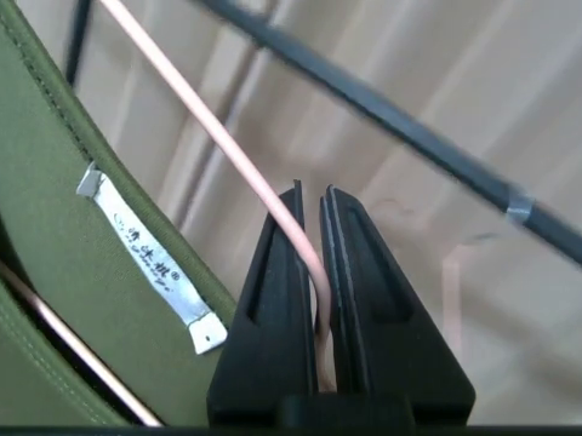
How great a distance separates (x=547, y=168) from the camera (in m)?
0.54

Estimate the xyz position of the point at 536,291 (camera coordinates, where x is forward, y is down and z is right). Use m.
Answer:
(0.623, 0.116, 0.389)

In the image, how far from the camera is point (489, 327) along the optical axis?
684 mm

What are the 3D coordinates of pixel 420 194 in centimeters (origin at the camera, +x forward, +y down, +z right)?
(61.7, -3.7, 20.2)

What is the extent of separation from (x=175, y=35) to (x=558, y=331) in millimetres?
783

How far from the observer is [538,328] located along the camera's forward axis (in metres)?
0.65

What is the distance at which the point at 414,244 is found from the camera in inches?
26.00

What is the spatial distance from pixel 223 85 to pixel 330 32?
0.639 ft

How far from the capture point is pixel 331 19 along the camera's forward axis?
539 mm

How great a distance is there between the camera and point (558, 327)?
0.63 m

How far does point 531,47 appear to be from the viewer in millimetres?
477

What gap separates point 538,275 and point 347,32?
46.8 cm

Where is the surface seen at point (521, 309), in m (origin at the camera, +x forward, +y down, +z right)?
(0.645, 0.150, 0.379)

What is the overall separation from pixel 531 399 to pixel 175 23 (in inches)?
35.64

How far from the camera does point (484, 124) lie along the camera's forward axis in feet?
1.76

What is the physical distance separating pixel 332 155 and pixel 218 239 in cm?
31.1

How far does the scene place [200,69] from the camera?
0.63 m

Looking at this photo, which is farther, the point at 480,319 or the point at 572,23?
the point at 480,319

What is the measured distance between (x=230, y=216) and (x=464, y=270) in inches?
16.95

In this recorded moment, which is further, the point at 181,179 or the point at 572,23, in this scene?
the point at 181,179

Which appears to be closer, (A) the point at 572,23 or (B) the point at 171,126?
(A) the point at 572,23
